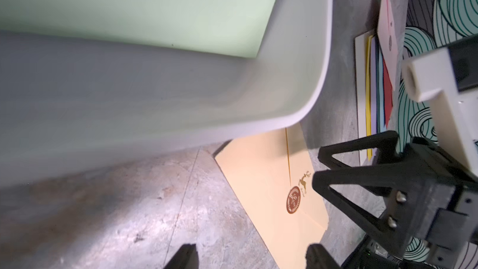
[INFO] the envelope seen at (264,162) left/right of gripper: right
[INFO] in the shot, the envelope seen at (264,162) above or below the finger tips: above
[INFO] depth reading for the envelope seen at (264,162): 8 in
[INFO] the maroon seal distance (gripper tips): 6 in
